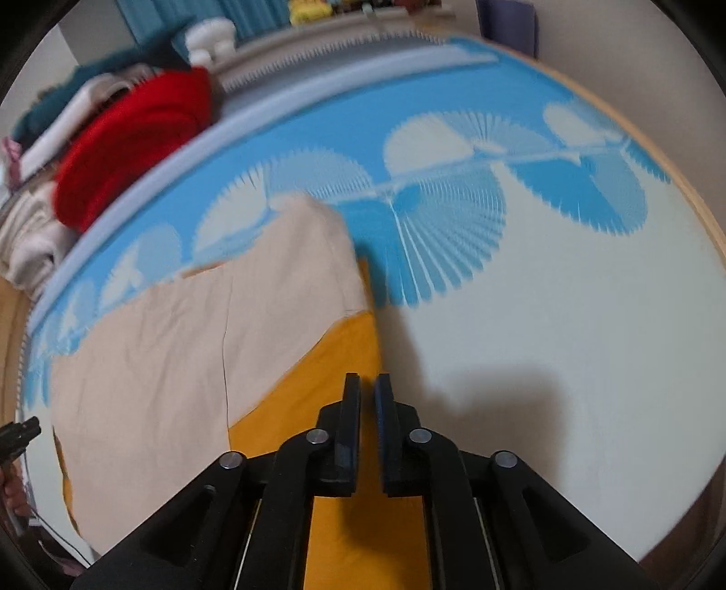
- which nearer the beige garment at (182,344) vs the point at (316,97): The beige garment at (182,344)
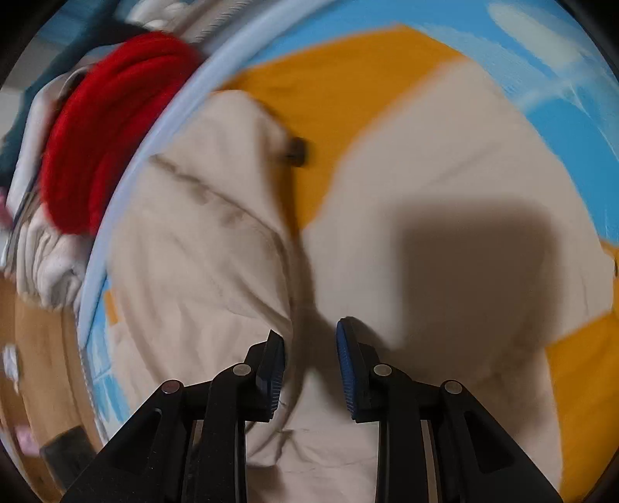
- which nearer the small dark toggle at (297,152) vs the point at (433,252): The point at (433,252)
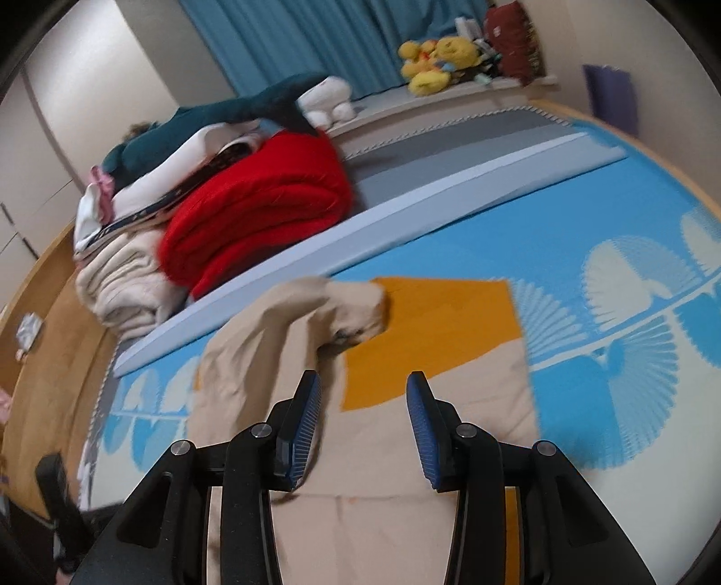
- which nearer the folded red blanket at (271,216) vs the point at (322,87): The folded red blanket at (271,216)
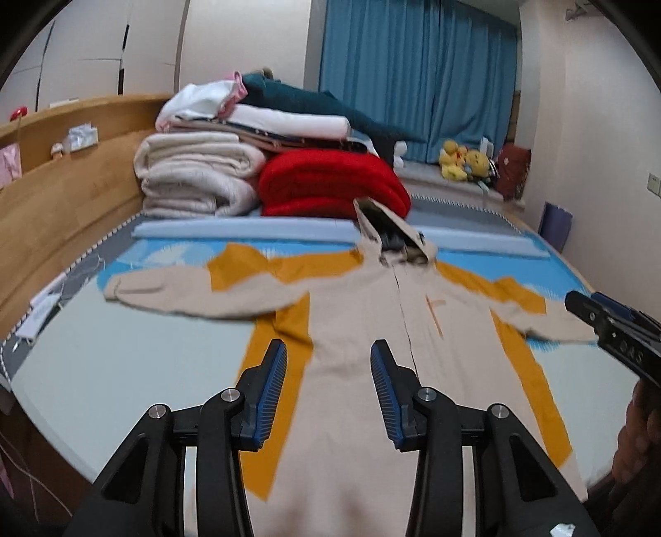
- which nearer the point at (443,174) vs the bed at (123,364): The bed at (123,364)
